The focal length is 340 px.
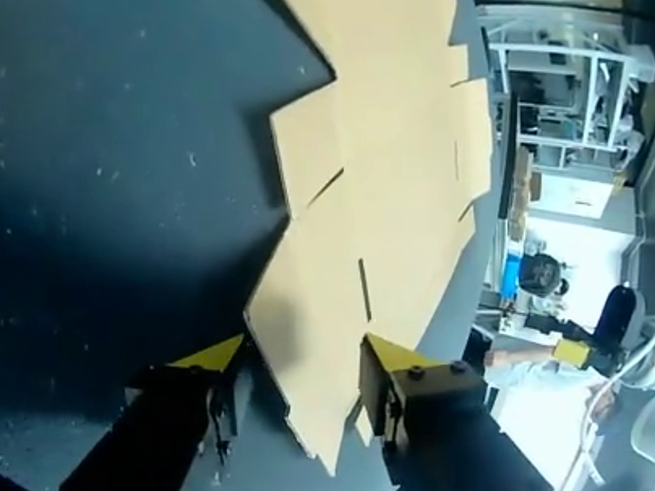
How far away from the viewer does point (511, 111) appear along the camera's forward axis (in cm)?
140.1

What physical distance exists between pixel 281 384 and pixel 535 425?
438.4cm

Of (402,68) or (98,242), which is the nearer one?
(98,242)

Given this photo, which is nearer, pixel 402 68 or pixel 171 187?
pixel 171 187

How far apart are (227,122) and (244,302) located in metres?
0.056

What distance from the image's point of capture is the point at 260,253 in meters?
0.110

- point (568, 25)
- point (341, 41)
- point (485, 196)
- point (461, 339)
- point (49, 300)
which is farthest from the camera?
point (568, 25)

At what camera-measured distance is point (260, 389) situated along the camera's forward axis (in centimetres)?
12.2

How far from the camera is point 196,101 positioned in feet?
0.255

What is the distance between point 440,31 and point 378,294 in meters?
0.220

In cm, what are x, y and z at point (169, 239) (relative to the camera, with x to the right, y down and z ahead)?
(-4.0, -0.1, 8.0)

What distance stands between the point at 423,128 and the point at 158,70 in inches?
7.60

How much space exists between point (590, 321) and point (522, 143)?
2530 mm

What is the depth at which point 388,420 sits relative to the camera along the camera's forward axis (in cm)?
8.1

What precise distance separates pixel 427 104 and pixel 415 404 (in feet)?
0.684

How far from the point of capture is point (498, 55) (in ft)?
7.454

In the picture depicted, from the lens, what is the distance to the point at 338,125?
5.21 inches

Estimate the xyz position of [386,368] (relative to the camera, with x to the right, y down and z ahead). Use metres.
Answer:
(0.016, 0.034, 0.088)

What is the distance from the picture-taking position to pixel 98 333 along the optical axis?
0.216ft

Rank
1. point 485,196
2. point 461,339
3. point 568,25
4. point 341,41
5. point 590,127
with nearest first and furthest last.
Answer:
point 341,41
point 485,196
point 461,339
point 568,25
point 590,127

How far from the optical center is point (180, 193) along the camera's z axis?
0.080 metres

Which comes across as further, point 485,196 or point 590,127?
point 590,127

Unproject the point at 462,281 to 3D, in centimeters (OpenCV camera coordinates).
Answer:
(18.8, 5.2, 44.8)
